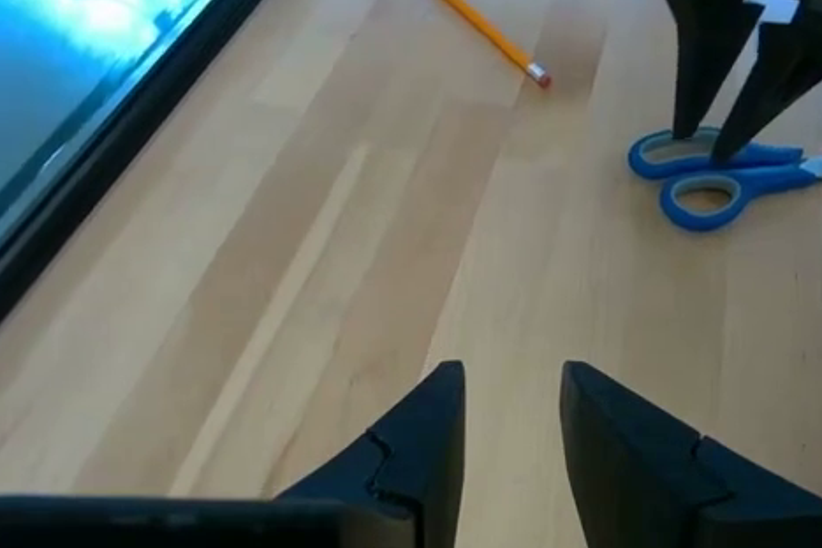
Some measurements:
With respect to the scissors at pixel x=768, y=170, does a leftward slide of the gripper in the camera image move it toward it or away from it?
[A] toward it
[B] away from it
B
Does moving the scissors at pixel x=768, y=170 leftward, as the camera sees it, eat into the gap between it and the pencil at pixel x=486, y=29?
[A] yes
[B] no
A
